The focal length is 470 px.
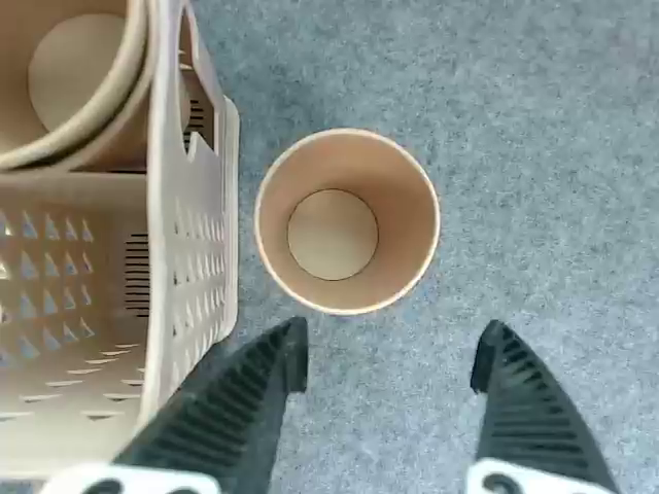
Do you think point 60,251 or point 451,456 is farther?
point 451,456

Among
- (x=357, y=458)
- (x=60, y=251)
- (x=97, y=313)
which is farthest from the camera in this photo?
(x=357, y=458)

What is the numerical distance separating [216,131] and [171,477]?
17.6cm

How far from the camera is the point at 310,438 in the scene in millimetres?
282

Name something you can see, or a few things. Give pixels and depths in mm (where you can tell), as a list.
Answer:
- upright cup [347, 218]: 278 mm
- basket [197, 258]

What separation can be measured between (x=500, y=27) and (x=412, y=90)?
7.3cm

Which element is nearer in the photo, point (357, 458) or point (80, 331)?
point (80, 331)

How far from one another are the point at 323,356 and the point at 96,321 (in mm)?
127

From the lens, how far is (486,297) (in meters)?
0.293

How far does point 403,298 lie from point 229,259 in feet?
0.352

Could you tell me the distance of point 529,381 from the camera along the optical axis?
0.329 ft

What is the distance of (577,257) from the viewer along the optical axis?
0.981ft

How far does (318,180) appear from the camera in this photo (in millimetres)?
253

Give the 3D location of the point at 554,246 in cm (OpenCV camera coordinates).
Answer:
(14.4, 0.5, 29.8)

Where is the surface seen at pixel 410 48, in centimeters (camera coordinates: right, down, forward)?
(5.3, -12.2, 30.1)

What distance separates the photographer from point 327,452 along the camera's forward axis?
283 mm

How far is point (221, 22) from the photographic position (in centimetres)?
29.7

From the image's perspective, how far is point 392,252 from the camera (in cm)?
24.2
